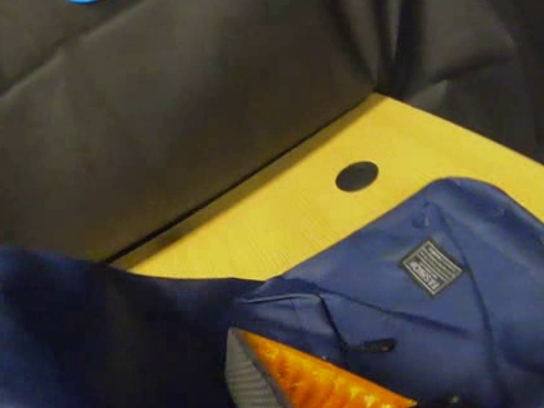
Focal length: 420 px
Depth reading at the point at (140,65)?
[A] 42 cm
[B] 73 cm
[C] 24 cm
[A] 42 cm
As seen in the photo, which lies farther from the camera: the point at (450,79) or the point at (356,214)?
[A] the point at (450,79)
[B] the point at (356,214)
[A] the point at (450,79)
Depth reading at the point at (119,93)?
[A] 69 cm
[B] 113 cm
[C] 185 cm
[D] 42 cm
[D] 42 cm
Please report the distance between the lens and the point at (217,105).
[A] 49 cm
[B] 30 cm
[A] 49 cm
